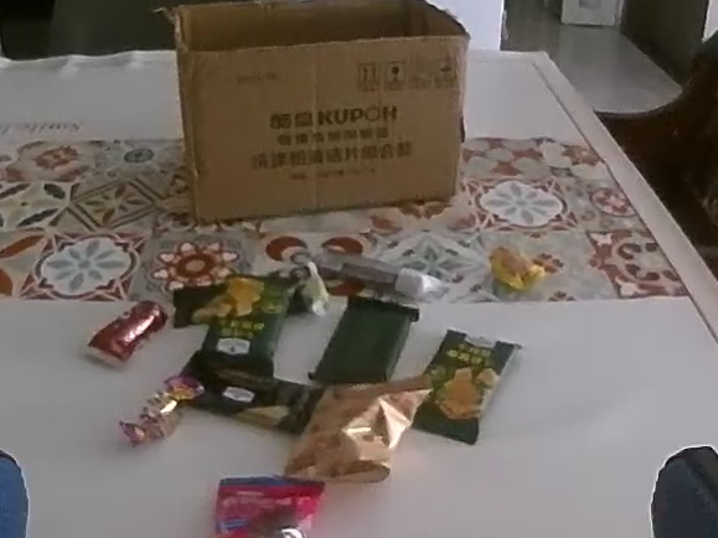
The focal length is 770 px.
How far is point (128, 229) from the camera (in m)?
0.625
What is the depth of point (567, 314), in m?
0.526
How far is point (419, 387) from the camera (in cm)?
41.4
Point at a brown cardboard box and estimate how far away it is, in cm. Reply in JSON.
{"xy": [325, 101], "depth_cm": 58.9}
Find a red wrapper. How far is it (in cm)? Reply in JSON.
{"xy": [263, 520], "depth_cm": 35.3}
